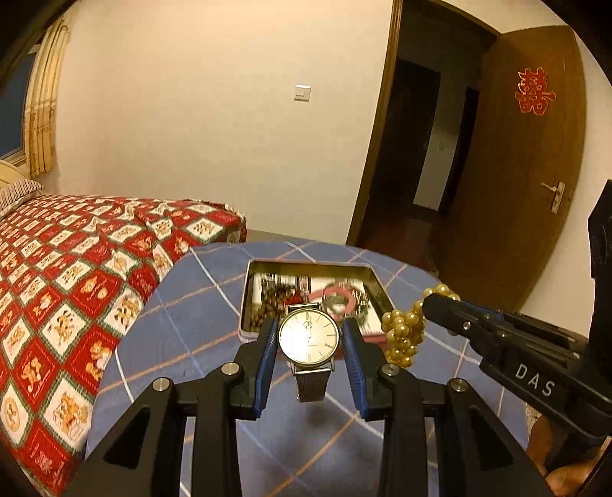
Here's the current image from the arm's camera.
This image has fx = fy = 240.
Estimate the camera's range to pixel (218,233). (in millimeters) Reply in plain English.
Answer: From where the picture was taken, pixel (218,233) is about 505 millimeters away.
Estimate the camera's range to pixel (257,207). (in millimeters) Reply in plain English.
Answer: From where the picture was taken, pixel (257,207) is about 1479 millimeters away.
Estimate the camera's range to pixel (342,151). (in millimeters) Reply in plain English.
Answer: From where the picture was taken, pixel (342,151) is about 1266 millimeters away.
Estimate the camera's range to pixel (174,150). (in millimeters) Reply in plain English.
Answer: From where the picture was taken, pixel (174,150) is about 1258 millimeters away.
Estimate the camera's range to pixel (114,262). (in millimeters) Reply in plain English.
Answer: From where the picture was taken, pixel (114,262) is about 325 millimeters away.
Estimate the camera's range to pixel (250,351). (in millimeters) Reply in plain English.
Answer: From where the picture was taken, pixel (250,351) is about 90 millimeters away.
